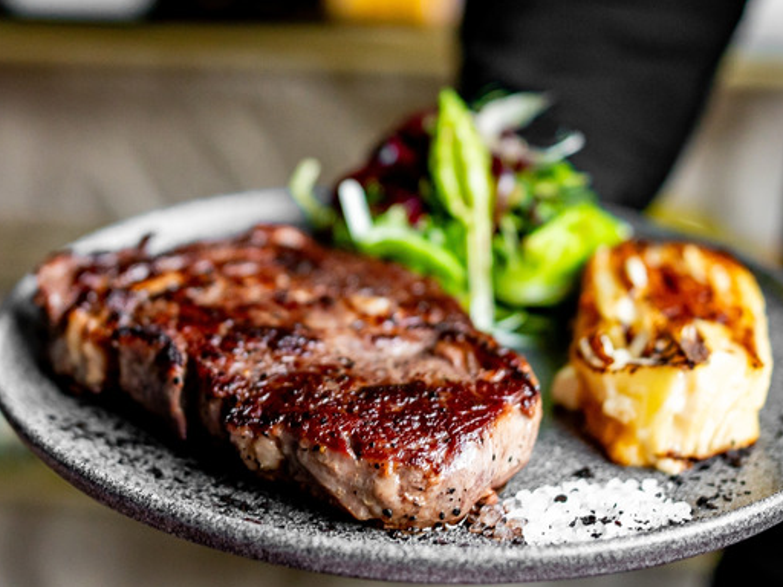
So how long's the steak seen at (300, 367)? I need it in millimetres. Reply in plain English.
Around 158 mm, longest side.
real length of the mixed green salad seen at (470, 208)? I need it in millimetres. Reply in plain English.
It measures roughly 130 mm.
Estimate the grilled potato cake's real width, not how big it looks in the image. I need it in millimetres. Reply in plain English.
Somewhere near 62 mm.
